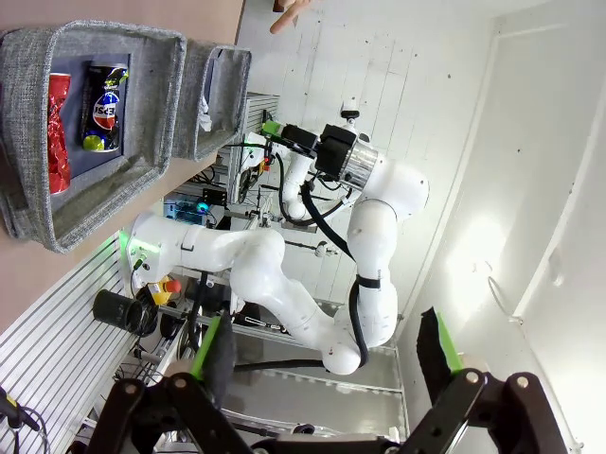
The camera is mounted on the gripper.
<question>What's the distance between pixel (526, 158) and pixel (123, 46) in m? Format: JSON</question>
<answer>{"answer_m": 2.66}</answer>
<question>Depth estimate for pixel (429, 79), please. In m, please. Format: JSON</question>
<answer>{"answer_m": 3.08}</answer>
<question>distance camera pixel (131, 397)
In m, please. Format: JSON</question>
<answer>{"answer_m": 0.09}</answer>
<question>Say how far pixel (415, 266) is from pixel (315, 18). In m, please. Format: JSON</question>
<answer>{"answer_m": 3.02}</answer>
